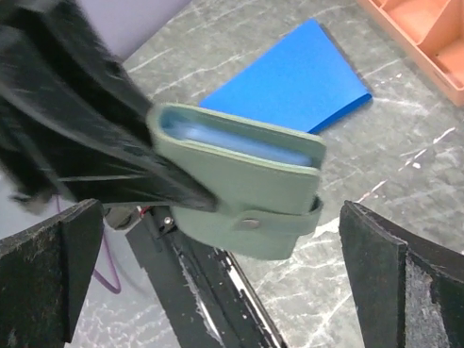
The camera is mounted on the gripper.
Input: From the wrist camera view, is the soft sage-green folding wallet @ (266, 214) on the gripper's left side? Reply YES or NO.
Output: NO
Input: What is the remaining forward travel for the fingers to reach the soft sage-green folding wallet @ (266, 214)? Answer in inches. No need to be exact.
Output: 1in or so.
